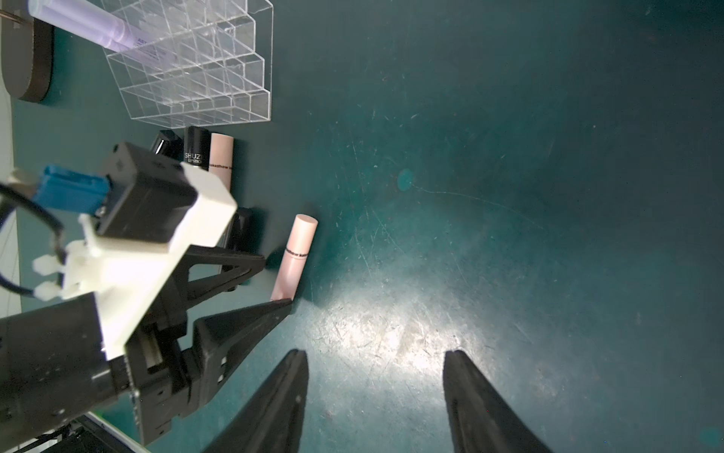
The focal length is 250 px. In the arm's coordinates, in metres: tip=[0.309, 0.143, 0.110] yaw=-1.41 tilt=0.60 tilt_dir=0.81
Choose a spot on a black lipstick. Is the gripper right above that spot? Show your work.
Black lipstick: at (196, 151)
Where the gripper would land: (423, 296)
Error right in the image ≈ -0.220 m
Error up in the image ≈ 0.114 m
Image right, in the arm's axes = (cos(yaw), sin(yaw)) = (cos(-1.41), sin(-1.41)) = (0.160, -0.987)
Image up, in the arm's axes = (-sin(yaw), cos(yaw)) = (0.987, 0.160)
Move = error right × image right + error up × image up = -0.220 × (0.160, -0.987) + 0.114 × (0.987, 0.160) = (0.077, 0.235) m
Target = tip + move = (0.309, 0.143) + (0.077, 0.235) = (0.386, 0.378) m
Length of the move = √(0.077² + 0.235²) = 0.247 m
Lined up (within 0.02 m)? 0.247 ≥ 0.02, so no
